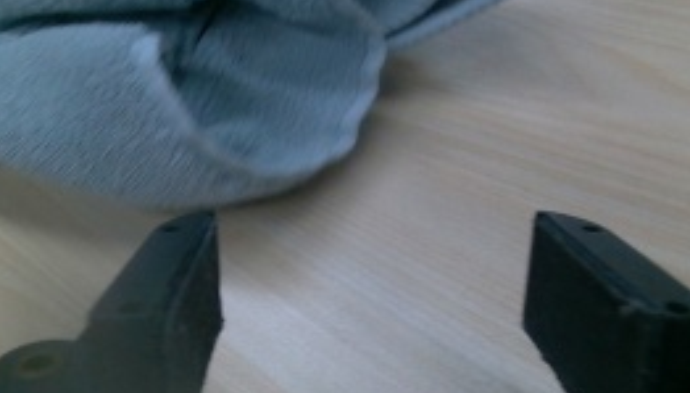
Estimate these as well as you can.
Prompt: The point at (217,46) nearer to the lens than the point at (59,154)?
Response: Nope.

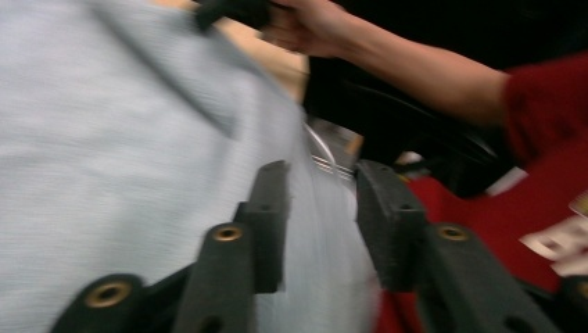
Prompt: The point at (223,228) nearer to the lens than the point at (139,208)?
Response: Yep.

